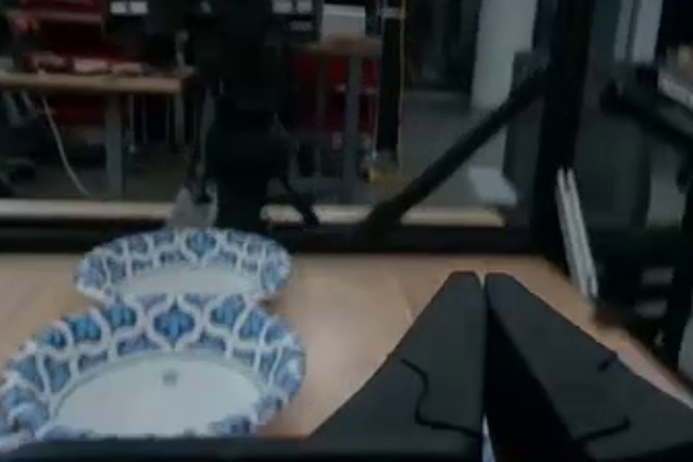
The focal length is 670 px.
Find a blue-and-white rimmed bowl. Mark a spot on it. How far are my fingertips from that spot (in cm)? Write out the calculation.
Where the fingertips would meet: at (498, 308), depth ≈ 11.0 cm
Blue-and-white rimmed bowl: at (168, 260), depth ≈ 64.4 cm
Forward = object depth − fingertip depth = 64.4 − 11.0 = 53.4 cm
Right of the fingertips ≈ -27.0 cm
Down from the fingertips ≈ 4.8 cm
Total distance = √(forward² + right² + down²) = √(53.4² + (-27.0)² + 4.8²) = 60.0 cm
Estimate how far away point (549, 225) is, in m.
0.816
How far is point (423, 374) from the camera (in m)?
0.071
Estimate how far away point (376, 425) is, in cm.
6.1
